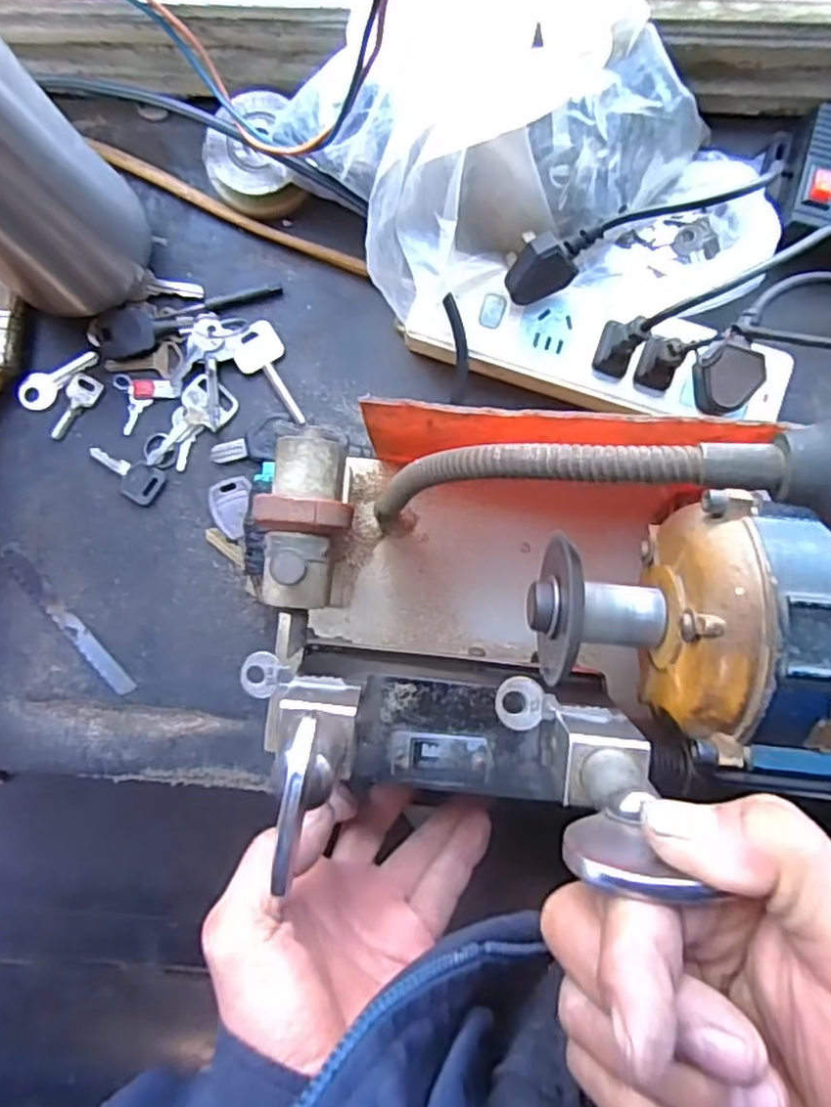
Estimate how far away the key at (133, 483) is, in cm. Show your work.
Endpoints: (89, 455), (167, 481)
Physical span: about 4.5 cm
Span in pixels = sqrt((167 - 89)^2 + (481 - 455)^2) = 82 px
Focal length: about 720 px
Distance from the camera = focal length * physical span / span in pixels = 720 * 4.5 / 82 = 39.5 cm
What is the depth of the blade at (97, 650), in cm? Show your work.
Endpoints: (52, 612), (128, 696)
Physical span: about 6.1 cm
Span in pixels = sqrt((128 - 52)^2 + (696 - 612)^2) = 113 px
Distance from the camera = focal length * physical span / span in pixels = 720 * 6.1 / 113 = 38.9 cm
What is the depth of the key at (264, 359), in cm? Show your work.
Endpoints: (250, 324), (301, 426)
Physical span: about 6.3 cm
Span in pixels = sqrt((301 - 250)^2 + (426 - 324)^2) = 114 px
Distance from the camera = focal length * physical span / span in pixels = 720 * 6.3 / 114 = 39.8 cm
